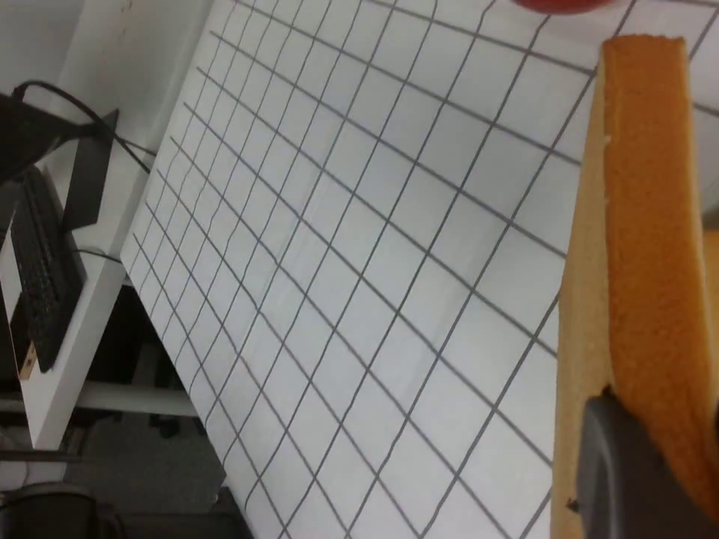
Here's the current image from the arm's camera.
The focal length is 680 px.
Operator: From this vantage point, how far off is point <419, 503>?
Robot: As far as I can tell, point <419, 503> is 36.0 centimeters from the camera.
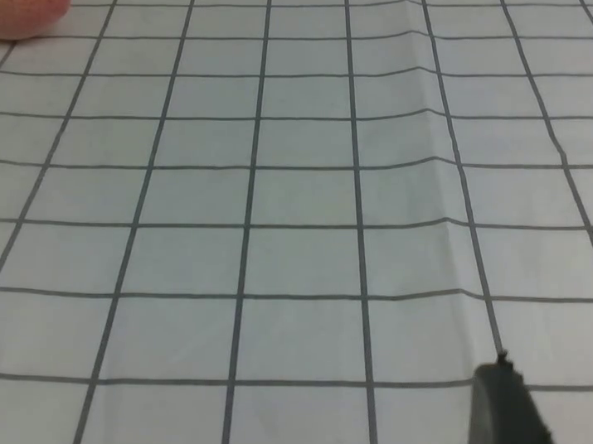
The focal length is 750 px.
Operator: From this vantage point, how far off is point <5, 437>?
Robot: As far as I can tell, point <5, 437> is 24.0 centimeters from the camera.
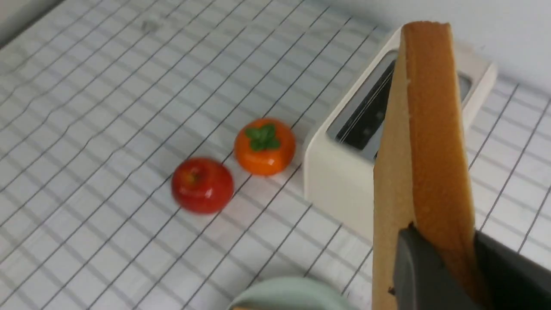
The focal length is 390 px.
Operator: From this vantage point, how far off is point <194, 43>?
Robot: As far as I can tell, point <194, 43> is 70.2 centimeters from the camera.
